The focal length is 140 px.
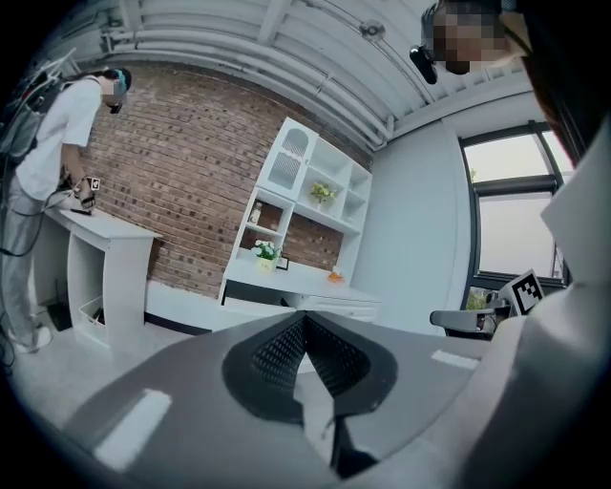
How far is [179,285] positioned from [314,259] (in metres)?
1.23

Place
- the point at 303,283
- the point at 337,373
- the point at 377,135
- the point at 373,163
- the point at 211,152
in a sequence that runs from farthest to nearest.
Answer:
the point at 373,163 → the point at 377,135 → the point at 211,152 → the point at 303,283 → the point at 337,373

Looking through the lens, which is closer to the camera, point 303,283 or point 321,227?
point 303,283

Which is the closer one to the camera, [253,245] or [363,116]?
[253,245]

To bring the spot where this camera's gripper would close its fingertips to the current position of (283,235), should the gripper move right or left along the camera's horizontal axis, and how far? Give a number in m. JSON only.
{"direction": "left", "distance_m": 0.158}

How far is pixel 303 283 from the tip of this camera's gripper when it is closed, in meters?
0.76

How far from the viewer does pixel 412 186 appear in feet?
4.17

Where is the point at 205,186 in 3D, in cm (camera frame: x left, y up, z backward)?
(79.6, 43.4, -98.3)

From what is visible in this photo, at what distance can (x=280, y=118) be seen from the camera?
4.041ft

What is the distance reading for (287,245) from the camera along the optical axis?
1.31 metres

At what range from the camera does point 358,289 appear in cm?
152.5

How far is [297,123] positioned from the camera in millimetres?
972

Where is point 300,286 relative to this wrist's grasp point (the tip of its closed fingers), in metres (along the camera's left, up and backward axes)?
(0.034, -0.186, -0.632)

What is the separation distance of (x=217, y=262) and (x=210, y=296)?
0.975ft

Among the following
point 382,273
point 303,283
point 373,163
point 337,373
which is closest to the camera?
point 337,373

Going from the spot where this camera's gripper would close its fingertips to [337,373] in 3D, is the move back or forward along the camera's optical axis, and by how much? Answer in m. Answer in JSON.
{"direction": "back", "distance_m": 0.045}

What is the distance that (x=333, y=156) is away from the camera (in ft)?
4.08

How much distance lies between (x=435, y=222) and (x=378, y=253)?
647 mm

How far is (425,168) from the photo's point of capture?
1168 millimetres

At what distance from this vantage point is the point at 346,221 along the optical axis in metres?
1.47

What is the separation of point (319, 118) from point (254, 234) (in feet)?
5.21

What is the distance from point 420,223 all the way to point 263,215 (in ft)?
4.72

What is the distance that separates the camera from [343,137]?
162.3 cm

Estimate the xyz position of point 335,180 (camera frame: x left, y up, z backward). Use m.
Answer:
(-0.257, 0.507, -1.154)

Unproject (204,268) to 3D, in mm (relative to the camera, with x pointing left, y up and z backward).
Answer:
(798, -223, -1003)

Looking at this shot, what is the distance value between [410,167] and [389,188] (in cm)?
35.0

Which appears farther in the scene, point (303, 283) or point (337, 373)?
point (303, 283)
